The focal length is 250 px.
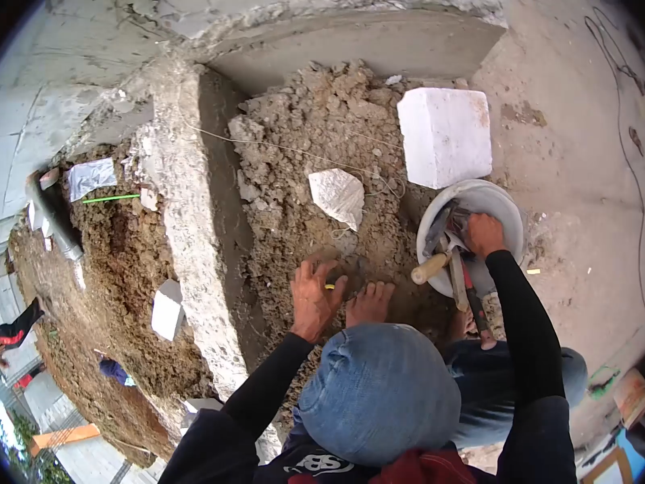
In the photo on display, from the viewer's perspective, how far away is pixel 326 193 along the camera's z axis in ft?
1.54

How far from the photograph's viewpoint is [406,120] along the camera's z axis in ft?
1.46

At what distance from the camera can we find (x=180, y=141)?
353 millimetres

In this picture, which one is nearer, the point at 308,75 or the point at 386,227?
the point at 308,75

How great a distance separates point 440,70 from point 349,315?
0.62m

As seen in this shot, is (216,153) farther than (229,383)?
No

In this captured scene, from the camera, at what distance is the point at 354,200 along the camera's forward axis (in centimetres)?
49.3

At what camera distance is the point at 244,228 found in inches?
19.50

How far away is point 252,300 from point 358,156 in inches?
15.31

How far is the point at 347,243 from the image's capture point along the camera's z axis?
0.56 meters

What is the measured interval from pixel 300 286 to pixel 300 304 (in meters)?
0.04

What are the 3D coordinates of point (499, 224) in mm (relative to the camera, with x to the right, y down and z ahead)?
(389, -44, 442)

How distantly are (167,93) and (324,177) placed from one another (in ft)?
1.16

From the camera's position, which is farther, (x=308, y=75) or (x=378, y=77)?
(x=378, y=77)

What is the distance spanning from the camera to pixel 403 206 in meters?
0.62

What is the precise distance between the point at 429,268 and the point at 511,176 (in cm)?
50.4

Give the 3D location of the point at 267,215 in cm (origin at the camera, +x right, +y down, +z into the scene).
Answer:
(-10.9, -5.3, 48.1)

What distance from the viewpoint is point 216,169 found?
39.6cm

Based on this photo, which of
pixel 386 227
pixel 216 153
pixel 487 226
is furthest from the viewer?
pixel 386 227

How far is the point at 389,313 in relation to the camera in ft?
1.98

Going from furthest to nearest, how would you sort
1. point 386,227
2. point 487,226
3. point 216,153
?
point 386,227 → point 487,226 → point 216,153

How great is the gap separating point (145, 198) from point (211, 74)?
454 mm

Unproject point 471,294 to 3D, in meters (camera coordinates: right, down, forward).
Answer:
(0.318, 0.109, 0.452)
